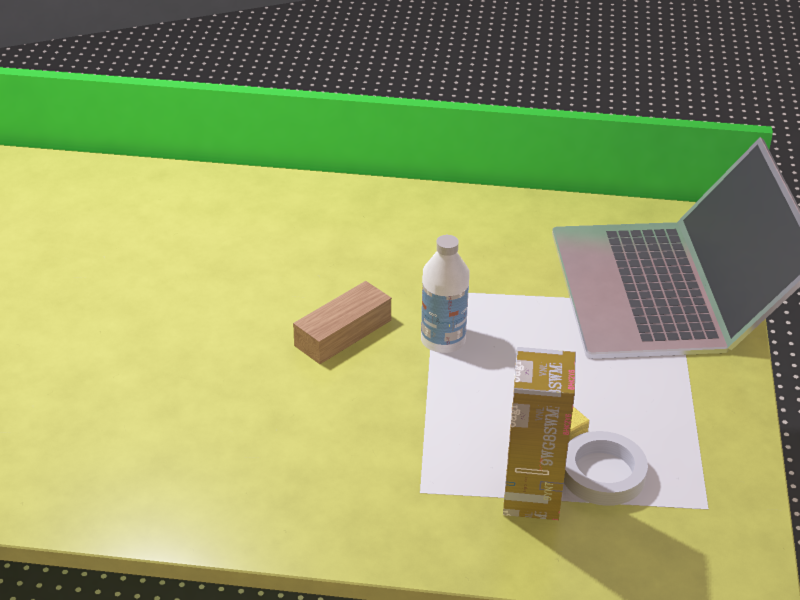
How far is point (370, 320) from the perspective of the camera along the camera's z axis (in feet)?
6.448

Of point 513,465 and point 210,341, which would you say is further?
point 210,341

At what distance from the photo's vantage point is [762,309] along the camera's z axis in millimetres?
1920

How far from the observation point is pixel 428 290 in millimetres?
1892

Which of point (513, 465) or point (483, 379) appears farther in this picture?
point (483, 379)

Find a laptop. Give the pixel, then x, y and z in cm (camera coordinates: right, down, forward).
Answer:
(687, 268), at (43.5, -4.8, 208.7)

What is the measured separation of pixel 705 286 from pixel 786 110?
6.371ft

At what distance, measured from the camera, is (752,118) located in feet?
12.423

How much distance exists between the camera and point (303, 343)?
6.345ft

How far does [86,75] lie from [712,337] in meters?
1.094

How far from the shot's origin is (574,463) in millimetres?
1751

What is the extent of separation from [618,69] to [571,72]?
13.9 centimetres

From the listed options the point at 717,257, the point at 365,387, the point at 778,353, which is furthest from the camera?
the point at 778,353

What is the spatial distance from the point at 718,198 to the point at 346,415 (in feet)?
2.275

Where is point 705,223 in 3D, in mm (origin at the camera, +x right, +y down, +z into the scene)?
(468, -117, 2116)

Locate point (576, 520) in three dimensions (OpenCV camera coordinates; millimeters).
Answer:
(219, 273, 1710)

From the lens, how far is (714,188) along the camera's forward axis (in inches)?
84.06

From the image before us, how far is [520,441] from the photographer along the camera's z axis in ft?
5.347
